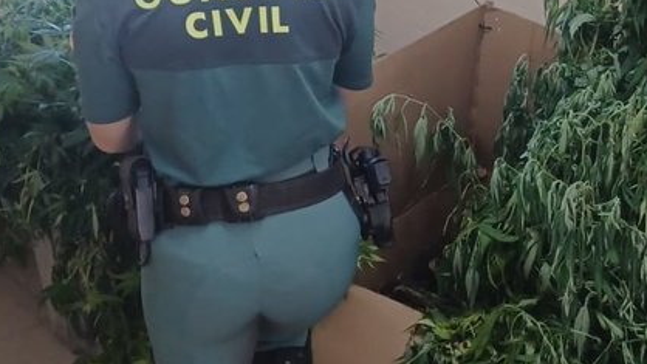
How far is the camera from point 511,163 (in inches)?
68.7

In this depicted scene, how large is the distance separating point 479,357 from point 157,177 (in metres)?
0.57

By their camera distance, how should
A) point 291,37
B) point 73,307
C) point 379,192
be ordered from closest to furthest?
point 291,37 → point 379,192 → point 73,307

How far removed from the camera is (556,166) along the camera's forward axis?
4.84 ft

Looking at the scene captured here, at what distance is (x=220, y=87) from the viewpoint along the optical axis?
1.48m

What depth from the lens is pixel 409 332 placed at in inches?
63.7

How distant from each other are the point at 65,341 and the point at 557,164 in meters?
1.57

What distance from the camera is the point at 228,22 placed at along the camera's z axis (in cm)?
144

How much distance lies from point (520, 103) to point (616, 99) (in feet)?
0.75

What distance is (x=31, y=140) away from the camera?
6.75 ft

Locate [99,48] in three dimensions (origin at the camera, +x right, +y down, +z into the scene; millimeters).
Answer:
(-317, -193, 1483)

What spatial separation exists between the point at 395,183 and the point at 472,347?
61cm

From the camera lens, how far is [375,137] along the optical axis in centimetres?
173

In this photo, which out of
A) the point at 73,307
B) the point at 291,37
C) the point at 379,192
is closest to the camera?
the point at 291,37

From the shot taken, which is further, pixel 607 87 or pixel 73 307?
pixel 73 307

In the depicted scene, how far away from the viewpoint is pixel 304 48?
4.90 feet

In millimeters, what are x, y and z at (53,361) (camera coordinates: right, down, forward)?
(-644, 429, 2579)

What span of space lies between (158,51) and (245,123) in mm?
167

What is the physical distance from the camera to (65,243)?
2.16 m

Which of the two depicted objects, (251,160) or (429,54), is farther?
(429,54)

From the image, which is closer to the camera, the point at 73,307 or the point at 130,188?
the point at 130,188

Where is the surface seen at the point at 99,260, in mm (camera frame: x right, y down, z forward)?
(-441, 154, 2103)

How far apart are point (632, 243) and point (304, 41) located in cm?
56
